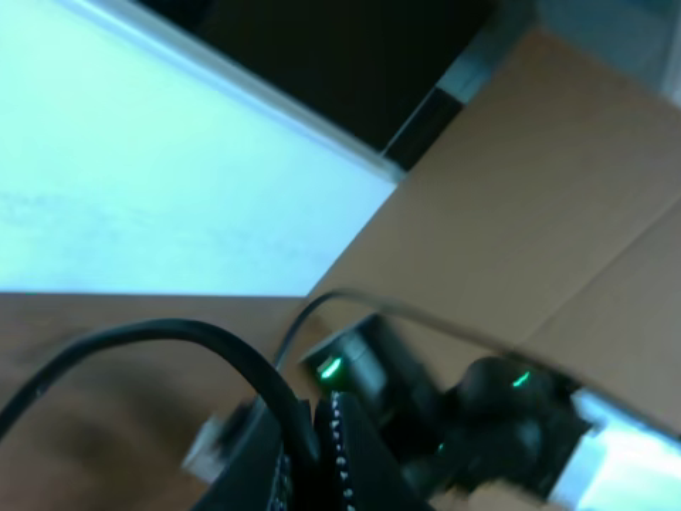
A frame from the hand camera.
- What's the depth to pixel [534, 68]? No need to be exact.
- Estimated at 37 in.
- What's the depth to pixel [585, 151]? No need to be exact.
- Estimated at 35 in.
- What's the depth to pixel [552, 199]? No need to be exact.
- Estimated at 36 in.
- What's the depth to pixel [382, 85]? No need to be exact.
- Estimated at 33 in.
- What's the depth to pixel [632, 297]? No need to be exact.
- Estimated at 33 in.
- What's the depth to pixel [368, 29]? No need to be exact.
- Estimated at 29 in.
